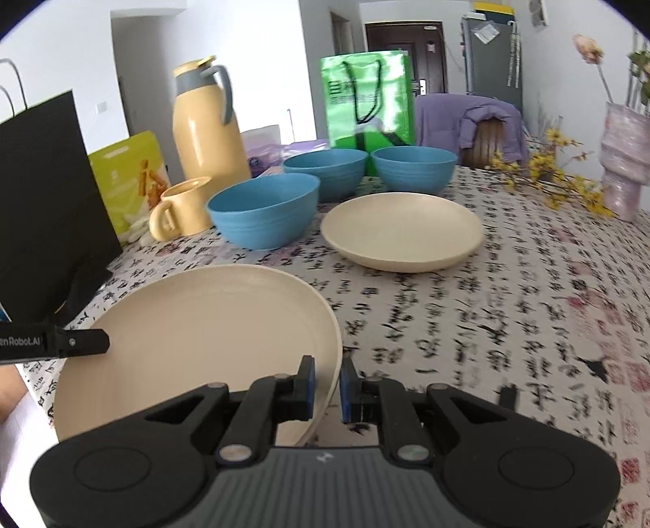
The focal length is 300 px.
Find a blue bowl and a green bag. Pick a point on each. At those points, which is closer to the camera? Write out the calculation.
Blue bowl: at (267, 211), depth ~ 31.4 cm
Green bag: at (369, 94), depth ~ 49.8 cm
Compare the depths: 31.4 < 49.8
Answer: blue bowl
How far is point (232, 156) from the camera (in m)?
0.548
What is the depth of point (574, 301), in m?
0.238
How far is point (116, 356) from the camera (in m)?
0.178
